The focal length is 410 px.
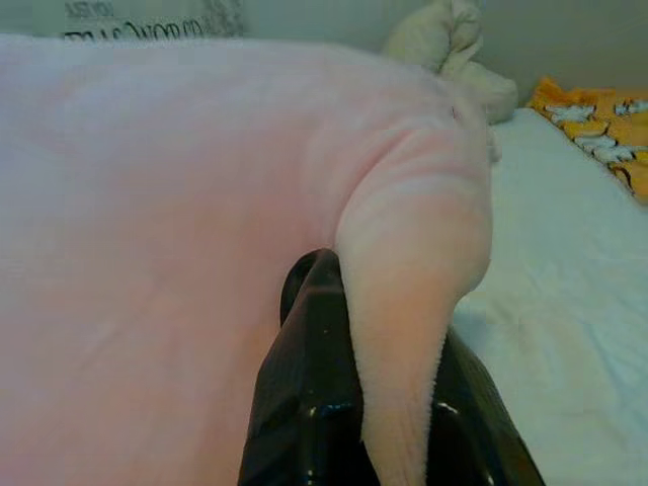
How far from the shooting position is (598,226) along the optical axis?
53.6 cm

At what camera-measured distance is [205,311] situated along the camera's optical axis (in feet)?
0.333

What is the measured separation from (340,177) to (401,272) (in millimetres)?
48

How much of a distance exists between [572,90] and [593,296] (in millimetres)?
973

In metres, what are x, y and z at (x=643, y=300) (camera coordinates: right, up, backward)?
(0.312, -0.058, -0.399)

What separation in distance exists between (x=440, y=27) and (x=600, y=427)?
0.983 metres

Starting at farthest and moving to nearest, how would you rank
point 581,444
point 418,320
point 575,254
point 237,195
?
point 575,254 > point 581,444 > point 237,195 > point 418,320

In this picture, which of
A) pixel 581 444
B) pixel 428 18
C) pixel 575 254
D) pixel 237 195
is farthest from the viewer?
pixel 428 18

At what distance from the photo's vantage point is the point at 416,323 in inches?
2.42

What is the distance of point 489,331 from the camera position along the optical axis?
0.384 meters

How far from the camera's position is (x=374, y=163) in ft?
0.343

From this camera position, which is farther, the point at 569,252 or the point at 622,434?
the point at 569,252

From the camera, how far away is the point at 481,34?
1.046 metres

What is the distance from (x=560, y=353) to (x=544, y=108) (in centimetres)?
92.9

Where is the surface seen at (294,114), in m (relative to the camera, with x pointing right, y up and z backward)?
(-0.009, 0.037, -0.122)

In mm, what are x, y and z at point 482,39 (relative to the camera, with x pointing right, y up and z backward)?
(407, 512, -1043)

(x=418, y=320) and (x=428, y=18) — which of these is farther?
(x=428, y=18)

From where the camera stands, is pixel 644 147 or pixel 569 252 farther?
pixel 644 147

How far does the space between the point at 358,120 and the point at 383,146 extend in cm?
1.4

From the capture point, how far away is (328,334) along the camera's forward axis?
60 mm

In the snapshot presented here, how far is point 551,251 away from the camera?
49.6 centimetres

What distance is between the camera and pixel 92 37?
731mm

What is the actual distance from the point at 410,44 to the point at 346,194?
107.8 cm
